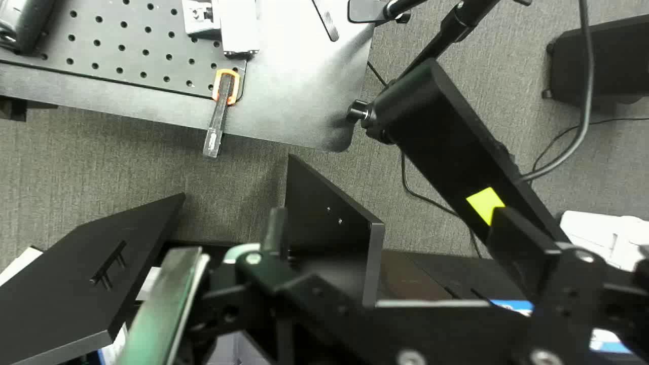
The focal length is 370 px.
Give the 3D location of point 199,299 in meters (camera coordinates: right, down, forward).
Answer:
(-0.035, 0.033, 0.104)

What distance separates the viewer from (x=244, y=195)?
4.125ft

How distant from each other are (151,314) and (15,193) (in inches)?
52.16

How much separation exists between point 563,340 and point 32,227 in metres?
1.401

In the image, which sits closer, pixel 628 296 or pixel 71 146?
pixel 628 296

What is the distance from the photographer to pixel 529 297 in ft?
0.429

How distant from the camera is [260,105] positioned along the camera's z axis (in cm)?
48.1

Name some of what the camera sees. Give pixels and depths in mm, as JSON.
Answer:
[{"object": "matching black door", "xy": [76, 279], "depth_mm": 617}, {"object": "orange-ended clamp", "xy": [218, 113], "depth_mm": 454}]

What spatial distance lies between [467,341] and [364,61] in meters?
0.459

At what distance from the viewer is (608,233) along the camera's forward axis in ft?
4.576

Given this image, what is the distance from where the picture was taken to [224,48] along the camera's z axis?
1.392 ft

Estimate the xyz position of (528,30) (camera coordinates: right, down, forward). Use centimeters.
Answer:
(75.9, -56.6, 137.8)

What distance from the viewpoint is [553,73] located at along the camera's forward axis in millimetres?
1409

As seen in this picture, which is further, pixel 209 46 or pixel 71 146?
pixel 71 146

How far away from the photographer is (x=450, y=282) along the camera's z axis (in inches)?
44.73

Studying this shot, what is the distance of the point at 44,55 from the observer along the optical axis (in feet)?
1.364

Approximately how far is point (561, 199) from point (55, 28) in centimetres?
175.0
